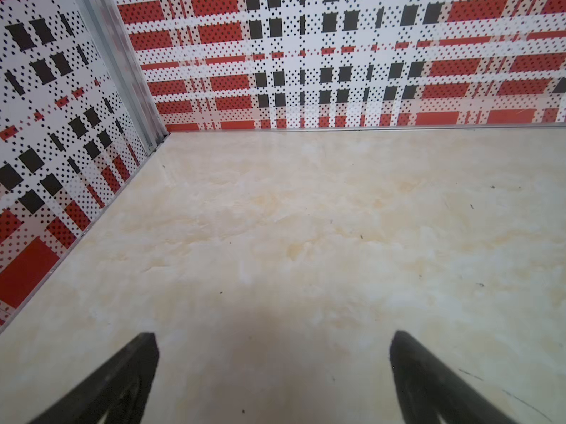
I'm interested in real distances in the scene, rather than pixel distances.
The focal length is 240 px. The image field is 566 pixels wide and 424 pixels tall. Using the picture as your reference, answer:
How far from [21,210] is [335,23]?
0.466m

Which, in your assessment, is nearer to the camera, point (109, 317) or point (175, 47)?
point (109, 317)

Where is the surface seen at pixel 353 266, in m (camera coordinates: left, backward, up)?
(-0.065, -0.227, -0.047)

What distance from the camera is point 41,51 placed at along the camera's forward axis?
0.281 meters

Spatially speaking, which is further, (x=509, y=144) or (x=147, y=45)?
(x=147, y=45)

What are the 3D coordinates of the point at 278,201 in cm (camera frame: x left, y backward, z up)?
(0.6, -29.4, 1.2)

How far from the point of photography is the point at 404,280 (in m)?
0.216

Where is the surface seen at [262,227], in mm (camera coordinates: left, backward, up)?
(23, -266, -16)

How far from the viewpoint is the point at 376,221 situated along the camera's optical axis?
0.263 meters

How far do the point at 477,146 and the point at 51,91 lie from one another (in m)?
0.571

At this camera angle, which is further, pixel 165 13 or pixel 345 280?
pixel 165 13

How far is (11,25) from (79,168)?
156 millimetres

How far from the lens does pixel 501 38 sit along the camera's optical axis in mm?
356

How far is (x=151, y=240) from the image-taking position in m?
0.262

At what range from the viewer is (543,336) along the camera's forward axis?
18.0 cm

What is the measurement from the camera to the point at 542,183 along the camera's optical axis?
0.949 feet

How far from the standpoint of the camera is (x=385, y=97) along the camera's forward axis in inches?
16.56

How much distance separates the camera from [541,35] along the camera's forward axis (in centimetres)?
35.0

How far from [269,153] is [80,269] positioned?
0.268m

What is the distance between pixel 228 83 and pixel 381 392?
0.439m

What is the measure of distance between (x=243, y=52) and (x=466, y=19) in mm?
321

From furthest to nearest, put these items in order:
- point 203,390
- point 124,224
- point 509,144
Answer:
point 509,144 > point 124,224 > point 203,390

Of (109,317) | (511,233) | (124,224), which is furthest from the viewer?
(124,224)
